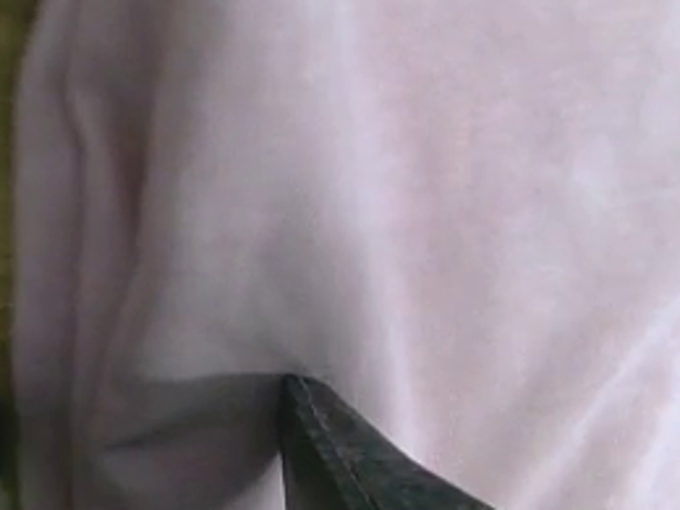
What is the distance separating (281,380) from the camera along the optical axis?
0.143m

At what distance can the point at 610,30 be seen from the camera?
0.171 metres

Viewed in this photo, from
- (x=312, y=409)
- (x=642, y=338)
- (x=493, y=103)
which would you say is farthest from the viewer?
(x=642, y=338)

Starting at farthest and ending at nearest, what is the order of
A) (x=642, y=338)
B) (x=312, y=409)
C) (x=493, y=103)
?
(x=642, y=338) → (x=493, y=103) → (x=312, y=409)

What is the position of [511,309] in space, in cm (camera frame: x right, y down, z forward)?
(2.7, 0.9, 17.4)

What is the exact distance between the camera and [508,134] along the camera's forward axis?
0.545 ft

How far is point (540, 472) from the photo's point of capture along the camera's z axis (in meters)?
0.187

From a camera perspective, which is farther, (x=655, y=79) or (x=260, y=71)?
(x=655, y=79)

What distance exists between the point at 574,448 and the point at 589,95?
6.3cm

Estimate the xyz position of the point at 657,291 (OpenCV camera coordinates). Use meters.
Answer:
(0.055, 0.007, 0.189)

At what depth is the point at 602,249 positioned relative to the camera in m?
0.181

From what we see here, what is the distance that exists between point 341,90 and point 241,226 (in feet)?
0.077

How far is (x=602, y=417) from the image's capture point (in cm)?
19.2

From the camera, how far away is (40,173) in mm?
137

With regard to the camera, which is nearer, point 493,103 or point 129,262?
point 129,262

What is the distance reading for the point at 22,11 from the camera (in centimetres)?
13.4

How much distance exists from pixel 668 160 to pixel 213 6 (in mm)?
91

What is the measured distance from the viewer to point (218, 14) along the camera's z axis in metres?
0.127

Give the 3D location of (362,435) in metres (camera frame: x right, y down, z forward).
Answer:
(0.002, 0.020, 0.117)

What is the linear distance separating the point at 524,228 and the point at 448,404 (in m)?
0.031

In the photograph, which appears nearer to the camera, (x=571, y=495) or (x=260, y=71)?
(x=260, y=71)

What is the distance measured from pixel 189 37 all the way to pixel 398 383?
6.4cm

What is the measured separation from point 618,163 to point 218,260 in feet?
0.254
